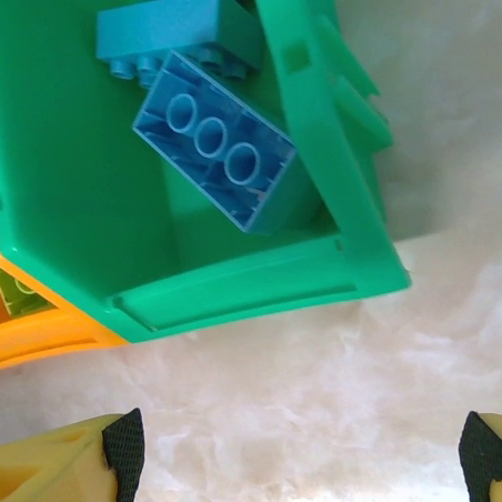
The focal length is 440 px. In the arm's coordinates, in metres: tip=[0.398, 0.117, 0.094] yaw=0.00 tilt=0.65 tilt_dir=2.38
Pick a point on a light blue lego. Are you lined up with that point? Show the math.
Light blue lego: at (214, 32)
Spot straight below the gripper: (404, 360)
Error right in the picture ≈ -0.058 m
Error up in the picture ≈ 0.121 m
Picture right, in the arm's axes = (cos(yaw), sin(yaw)) = (cos(0.00), sin(0.00)) = (1.000, 0.000)
Picture up, in the arm's axes = (-sin(yaw), cos(yaw)) = (0.000, 1.000)
Move = error right * picture right + error up * picture up = -0.058 * (1.000, 0.000) + 0.121 * (0.000, 1.000) = (-0.058, 0.121) m
Goal = tip + move = (0.398, 0.117) + (-0.058, 0.121) = (0.340, 0.238) m
Distance to move = sqrt((-0.058)^2 + 0.121^2) = 0.134 m
Lined up (within 0.02 m)? 0.134 >= 0.02, so no
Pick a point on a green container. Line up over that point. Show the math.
Green container: at (96, 217)
Spot straight below the gripper: (404, 360)
Error right in the picture ≈ -0.107 m
Error up in the picture ≈ 0.055 m
Picture right, in the arm's axes = (cos(yaw), sin(yaw)) = (cos(0.00), sin(0.00)) = (1.000, 0.000)
Picture up, in the arm's axes = (-sin(yaw), cos(yaw)) = (0.000, 1.000)
Move = error right * picture right + error up * picture up = -0.107 * (1.000, 0.000) + 0.055 * (0.000, 1.000) = (-0.107, 0.055) m
Goal = tip + move = (0.398, 0.117) + (-0.107, 0.055) = (0.291, 0.172) m
Distance to move = sqrt((-0.107)^2 + 0.055^2) = 0.120 m
Already lined up (within 0.02 m)? 0.120 >= 0.02, so no
